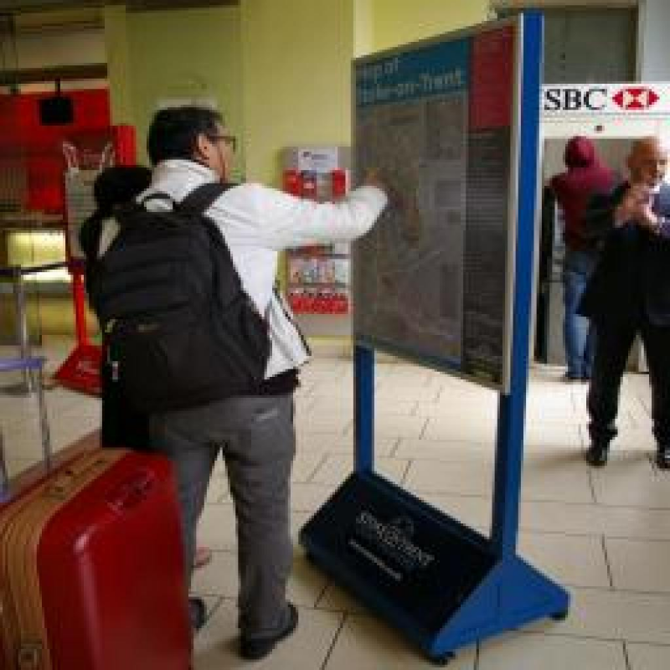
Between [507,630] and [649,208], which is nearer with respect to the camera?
[507,630]

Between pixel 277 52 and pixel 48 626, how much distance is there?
15.4ft

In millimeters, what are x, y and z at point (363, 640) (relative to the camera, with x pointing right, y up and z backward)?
(84, -886, -2275)

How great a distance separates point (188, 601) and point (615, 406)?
229 centimetres

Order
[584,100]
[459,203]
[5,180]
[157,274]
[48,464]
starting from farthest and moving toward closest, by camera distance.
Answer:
1. [5,180]
2. [584,100]
3. [48,464]
4. [459,203]
5. [157,274]

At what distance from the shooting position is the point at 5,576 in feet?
5.11

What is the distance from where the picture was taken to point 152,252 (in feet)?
5.65

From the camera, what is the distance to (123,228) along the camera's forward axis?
179cm

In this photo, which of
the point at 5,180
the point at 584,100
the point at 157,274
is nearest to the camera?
the point at 157,274

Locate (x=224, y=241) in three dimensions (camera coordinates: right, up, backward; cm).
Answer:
(-25, 21, -177)

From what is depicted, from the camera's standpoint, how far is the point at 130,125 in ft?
18.6

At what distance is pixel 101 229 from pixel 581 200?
3.50 metres

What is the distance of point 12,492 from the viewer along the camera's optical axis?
2.86m

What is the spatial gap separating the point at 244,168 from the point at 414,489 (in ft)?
10.4

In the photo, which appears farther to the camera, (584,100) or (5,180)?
(5,180)

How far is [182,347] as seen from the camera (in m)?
1.75

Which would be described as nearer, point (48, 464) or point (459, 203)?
point (459, 203)

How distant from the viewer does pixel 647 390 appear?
4832 millimetres

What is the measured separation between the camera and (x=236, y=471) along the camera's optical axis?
201 cm

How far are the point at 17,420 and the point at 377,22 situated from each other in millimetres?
3642

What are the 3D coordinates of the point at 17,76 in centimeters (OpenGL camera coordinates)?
(-309, 251, -762)

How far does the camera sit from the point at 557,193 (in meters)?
4.97

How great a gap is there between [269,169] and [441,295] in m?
3.74
